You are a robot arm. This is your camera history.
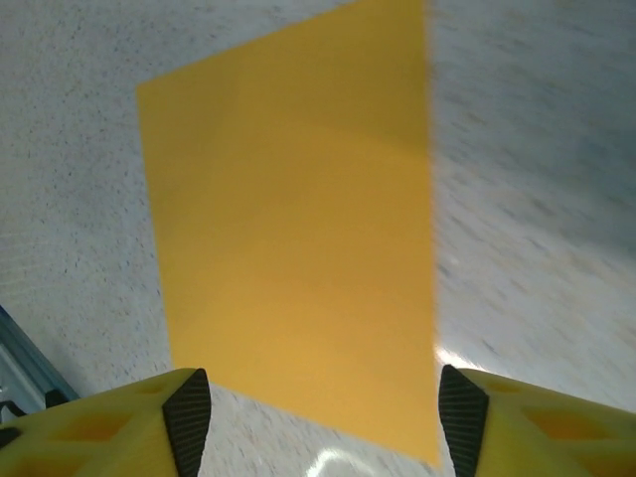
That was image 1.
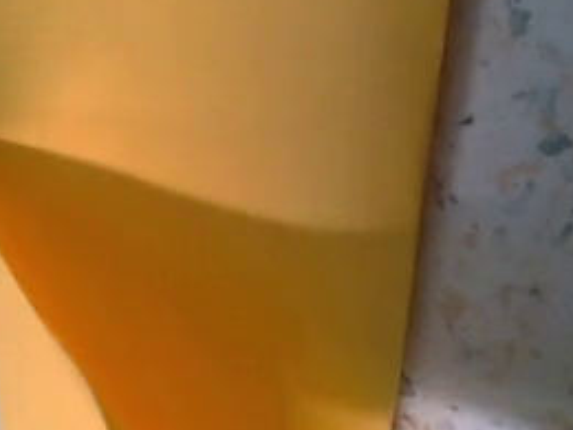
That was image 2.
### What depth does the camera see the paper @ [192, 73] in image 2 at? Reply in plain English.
Seen from the camera, the paper @ [192, 73] in image 2 lies at a depth of 4.3 in.

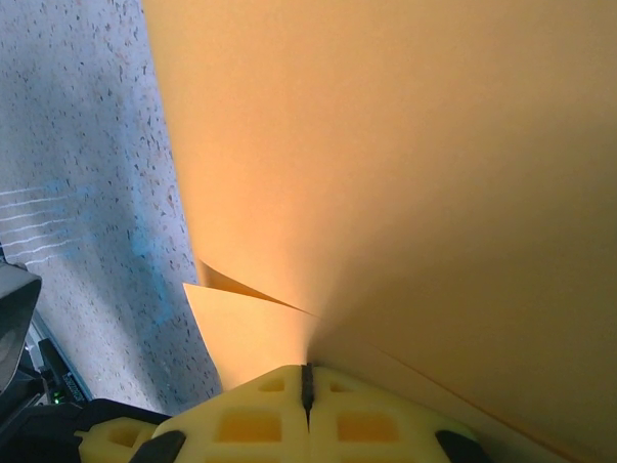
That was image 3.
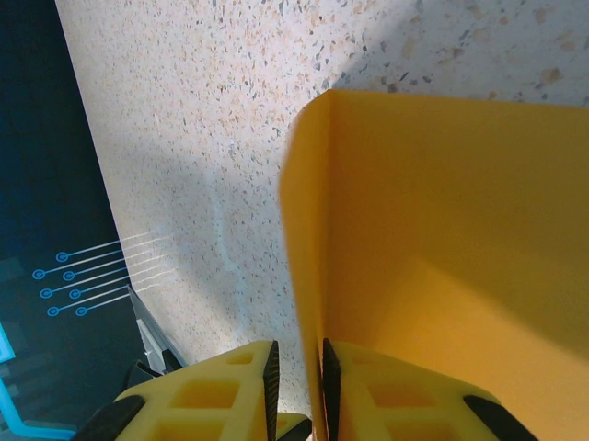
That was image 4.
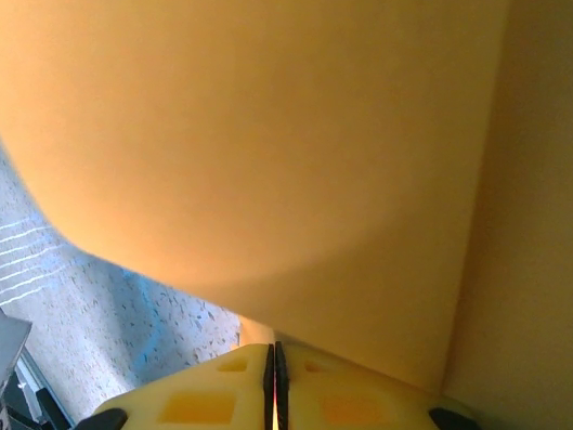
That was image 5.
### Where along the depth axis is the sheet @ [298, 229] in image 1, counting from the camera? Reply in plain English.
As far as I can tell, the sheet @ [298, 229] in image 1 is 7.5 in from the camera.

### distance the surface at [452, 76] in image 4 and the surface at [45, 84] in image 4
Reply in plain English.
Going straight from the surface at [452, 76] in image 4 to the surface at [45, 84] in image 4 covers 25.3 in.

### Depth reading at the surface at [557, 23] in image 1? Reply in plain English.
The surface at [557, 23] in image 1 has a depth from the camera of 4.6 in.

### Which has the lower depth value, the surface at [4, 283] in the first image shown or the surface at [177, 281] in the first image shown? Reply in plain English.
Of the surface at [177, 281] in the first image shown and the surface at [4, 283] in the first image shown, the one nearer the lens is the surface at [177, 281] in the first image shown.

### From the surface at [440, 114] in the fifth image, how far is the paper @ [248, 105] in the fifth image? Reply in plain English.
The actual distance between the surface at [440, 114] in the fifth image and the paper @ [248, 105] in the fifth image is close to 1.4 in.

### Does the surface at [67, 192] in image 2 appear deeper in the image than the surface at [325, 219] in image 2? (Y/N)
Y.

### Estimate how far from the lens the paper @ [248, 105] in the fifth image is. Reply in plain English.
The z-distance from the camera to the paper @ [248, 105] in the fifth image is 3.0 in.

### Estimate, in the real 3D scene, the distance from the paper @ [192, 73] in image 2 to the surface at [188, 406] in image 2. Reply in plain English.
The distance separating the paper @ [192, 73] in image 2 and the surface at [188, 406] in image 2 is roughly 1.9 in.

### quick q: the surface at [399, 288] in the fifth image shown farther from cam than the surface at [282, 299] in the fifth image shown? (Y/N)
N.

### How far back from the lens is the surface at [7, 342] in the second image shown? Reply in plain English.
The camera sees the surface at [7, 342] in the second image shown at a depth of 6.8 in.

